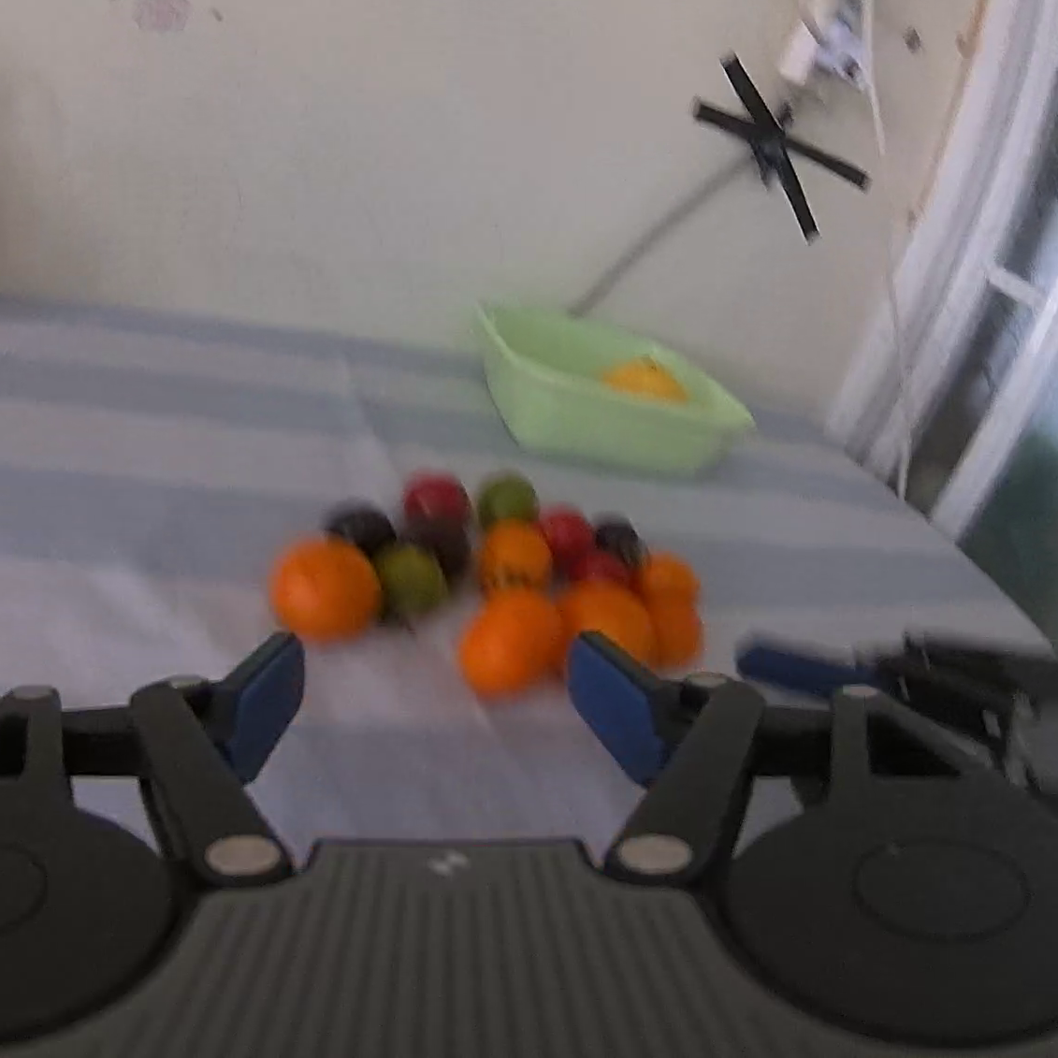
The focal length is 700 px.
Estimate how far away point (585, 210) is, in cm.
52.5
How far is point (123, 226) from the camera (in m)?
0.440
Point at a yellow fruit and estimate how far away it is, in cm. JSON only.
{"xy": [642, 376], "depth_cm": 42.3}
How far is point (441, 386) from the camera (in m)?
0.473
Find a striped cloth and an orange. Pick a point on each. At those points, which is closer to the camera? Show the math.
Striped cloth: at (65, 498), depth ≈ 26.0 cm
Orange: at (325, 586), depth ≈ 22.7 cm
Comparison: 22.7 < 26.0
Closer to the camera: orange
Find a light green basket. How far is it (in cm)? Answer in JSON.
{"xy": [558, 422], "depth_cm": 40.5}
